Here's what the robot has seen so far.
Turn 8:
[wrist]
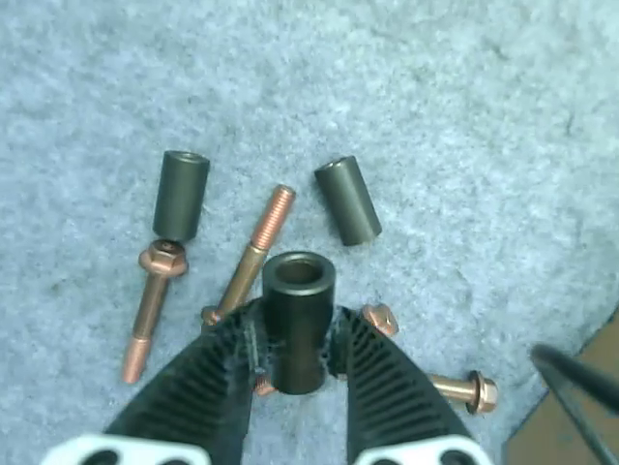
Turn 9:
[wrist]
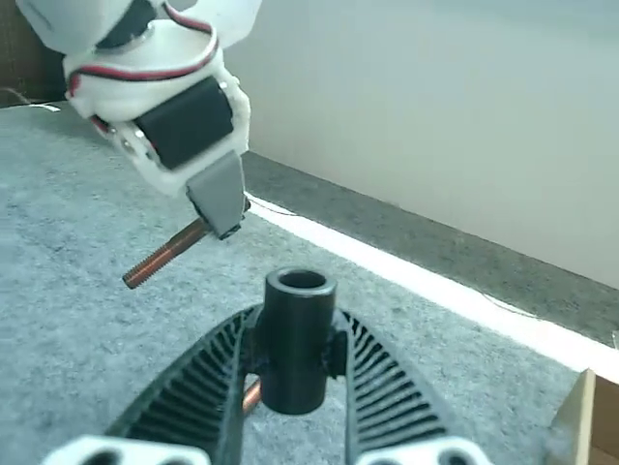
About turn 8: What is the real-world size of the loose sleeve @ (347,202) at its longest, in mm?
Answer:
The real-world length of the loose sleeve @ (347,202) comes to approximately 34 millimetres.
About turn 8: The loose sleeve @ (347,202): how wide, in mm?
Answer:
The width across the loose sleeve @ (347,202) works out to 17 millimetres.
